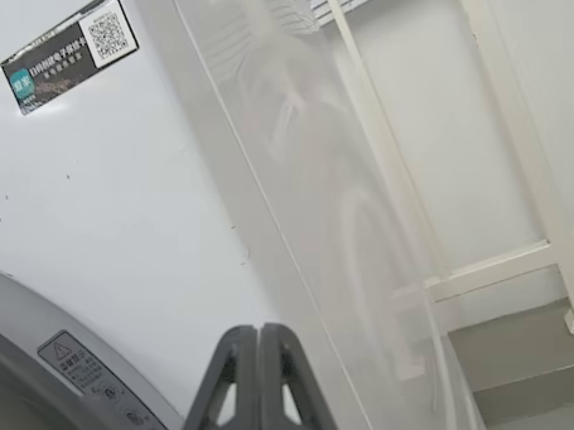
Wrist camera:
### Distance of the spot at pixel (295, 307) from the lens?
271 millimetres.

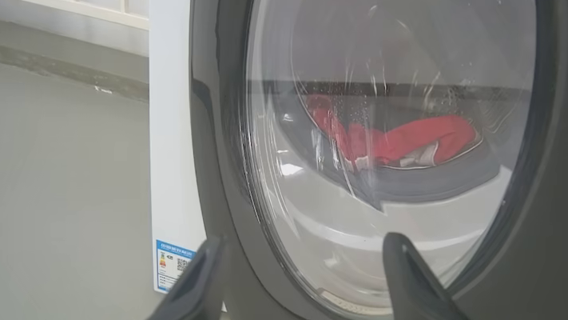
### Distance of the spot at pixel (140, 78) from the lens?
1102 millimetres.

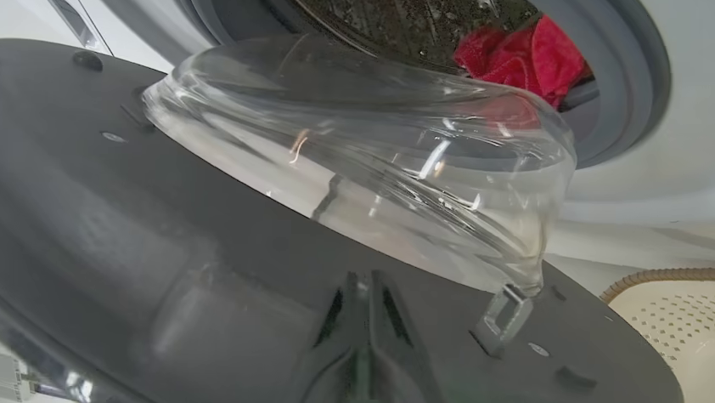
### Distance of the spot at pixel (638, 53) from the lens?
178 millimetres.

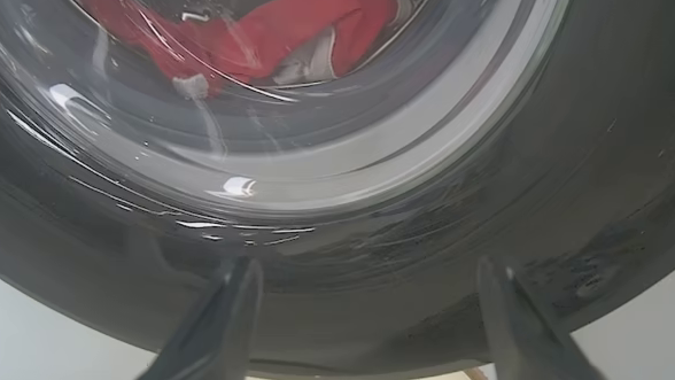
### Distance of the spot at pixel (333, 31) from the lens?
404 millimetres.

